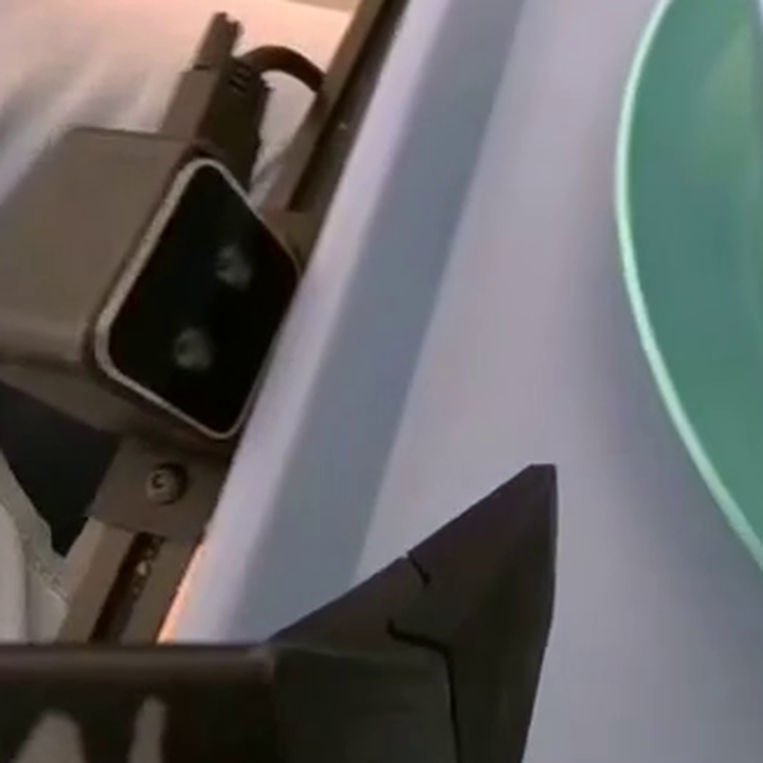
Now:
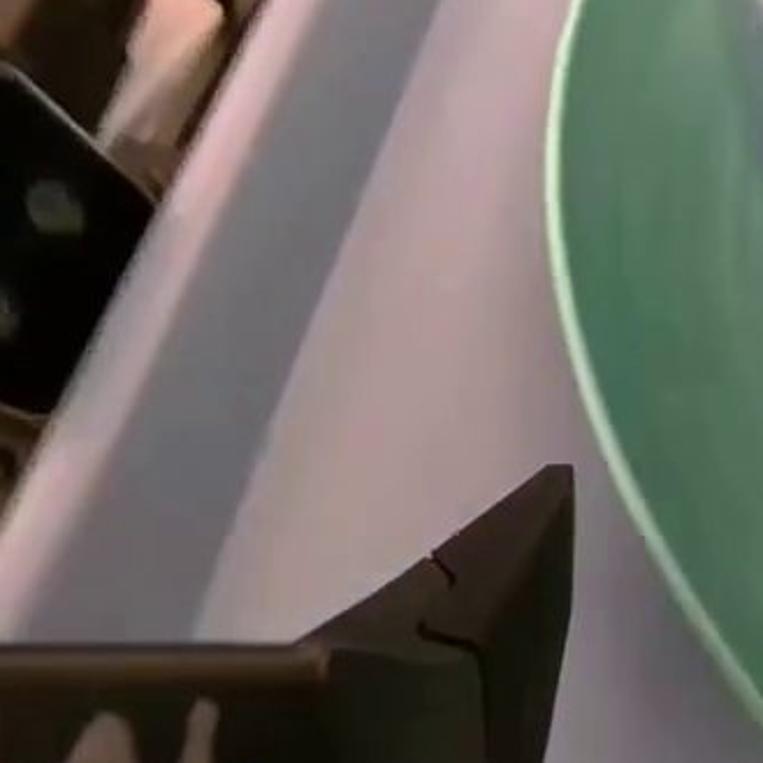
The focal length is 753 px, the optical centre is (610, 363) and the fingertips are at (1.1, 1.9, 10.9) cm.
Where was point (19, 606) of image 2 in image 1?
[233, 585]
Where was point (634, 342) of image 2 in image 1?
[699, 347]
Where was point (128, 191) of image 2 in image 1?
[280, 249]
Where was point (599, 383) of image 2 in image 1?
[666, 366]
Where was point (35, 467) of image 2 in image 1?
[233, 472]
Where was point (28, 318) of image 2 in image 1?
[218, 352]
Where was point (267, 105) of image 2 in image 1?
[387, 173]
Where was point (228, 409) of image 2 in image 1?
[369, 416]
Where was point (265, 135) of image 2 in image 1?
[386, 194]
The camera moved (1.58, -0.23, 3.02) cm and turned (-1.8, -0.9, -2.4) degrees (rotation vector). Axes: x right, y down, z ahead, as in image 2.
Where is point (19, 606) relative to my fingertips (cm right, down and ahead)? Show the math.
Match in image 1: (233, 585)
Lens distortion: small
Corrected for the turn = (233, 585) rotated by (1.8, 0.9, 2.4) degrees = (242, 543)
Disparity in x = 242 - 19 = 223 px
Pixels from centre = 242 - 610 = -368 px
Depth = (focal length * move right - pixels from centre * move ahead) / disparity = (753 * 1.58 - (-368) * 3.02) / 223 = (1189.74 - (-1111.36)) / 223 = 2301.1 / 223 = 10.3 cm
Right of the camera = (x - centre x) * depth / focal length = (19 - 610) * 10.3 / 753 = -8.1 cm
Down from the camera = (y - centre y) * depth / focal length = (606 - 363) * 10.3 / 753 = 3.3 cm
Offset = (right, down, depth) - fingertips = (-8.1, 3.3, 10.3) - (1.1, 1.9, 10.9) = (-9.2, 1.4, -0.6) cm
Is that point where the fingertips would close? no
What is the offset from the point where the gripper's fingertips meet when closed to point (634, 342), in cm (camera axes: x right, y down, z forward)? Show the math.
Match in image 1: (699, 347)
Lens distortion: small
Corrected for the turn = (699, 347) rotated by (1.8, 0.9, 2.4) degrees = (712, 327)
Disparity in x = 712 - 634 = 78 px
Pixels from centre = 712 - 610 = 102 px
Depth = (focal length * move right - pixels from centre * move ahead) / disparity = (753 * 1.58 - 102 * 3.02) / 78 = (1189.74 - 308.04) / 78 = 881.7 / 78 = 11.3 cm
Right of the camera = (x - centre x) * depth / focal length = (634 - 610) * 11.3 / 753 = 0.4 cm
Down from the camera = (y - centre y) * depth / focal length = (342 - 363) * 11.3 / 753 = -0.3 cm
Offset = (right, down, depth) - fingertips = (0.4, -0.3, 11.3) - (1.1, 1.9, 10.9) = (-0.7, -2.2, 0.4) cm
Is that point where the fingertips would close? no
